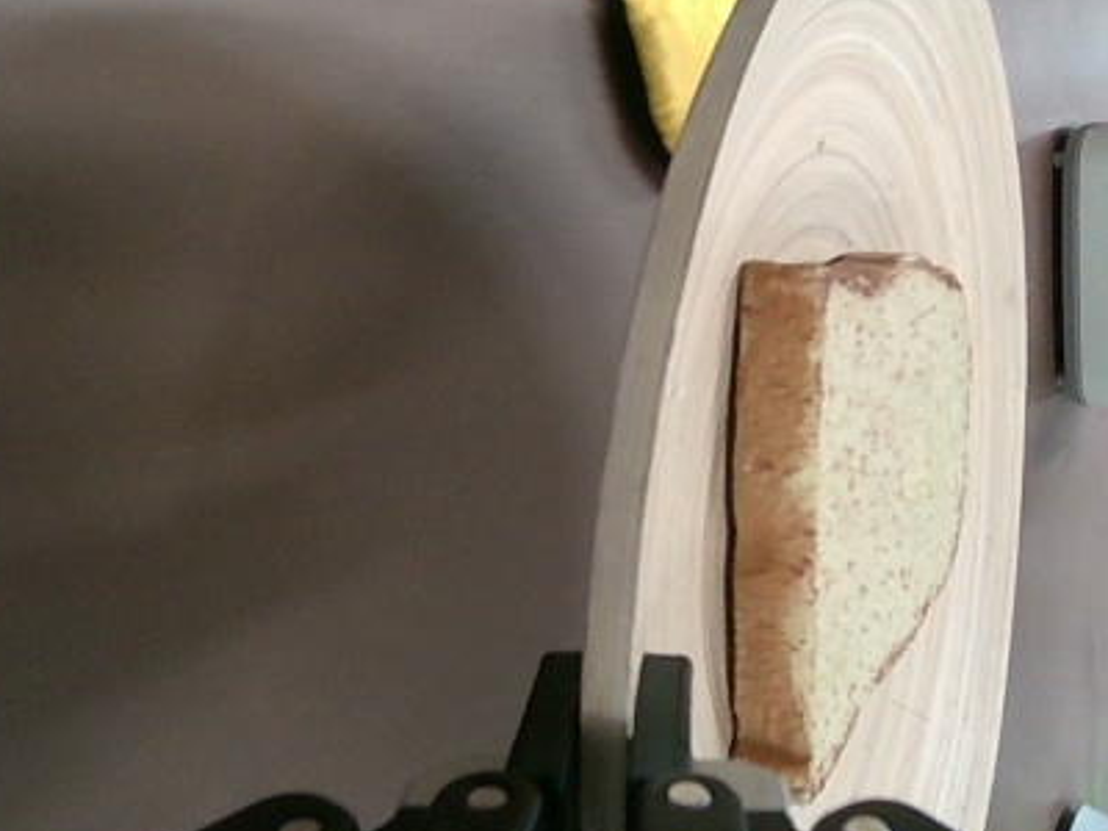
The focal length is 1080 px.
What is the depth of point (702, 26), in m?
0.416
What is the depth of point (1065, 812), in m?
1.020
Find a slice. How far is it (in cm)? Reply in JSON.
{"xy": [851, 380], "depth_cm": 22.4}
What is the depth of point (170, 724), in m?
0.260
